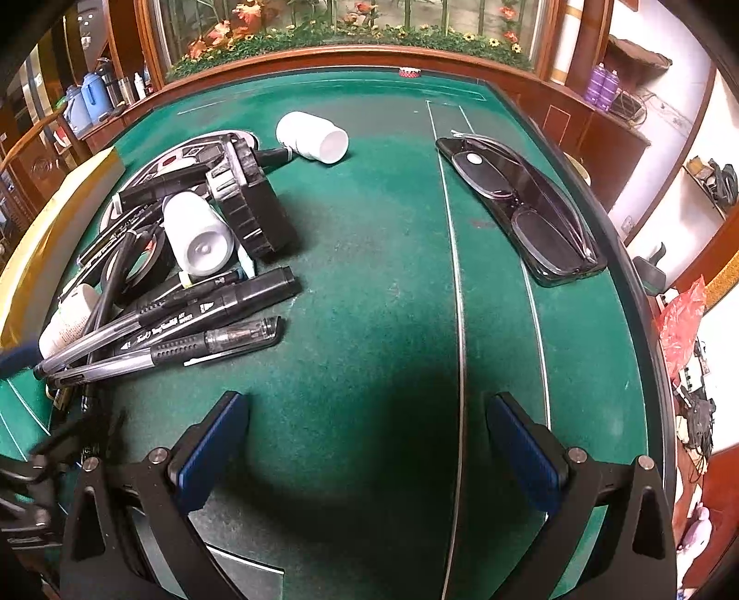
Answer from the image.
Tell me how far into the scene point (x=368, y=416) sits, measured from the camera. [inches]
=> 4.4 inches
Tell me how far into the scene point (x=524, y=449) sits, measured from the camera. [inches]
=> 2.9 inches
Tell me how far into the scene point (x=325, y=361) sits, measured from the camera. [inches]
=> 4.9 inches
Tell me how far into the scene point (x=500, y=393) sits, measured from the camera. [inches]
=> 4.2 inches
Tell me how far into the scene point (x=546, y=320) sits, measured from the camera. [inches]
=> 5.3 inches
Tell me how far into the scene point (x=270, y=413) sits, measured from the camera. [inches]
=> 4.4 inches
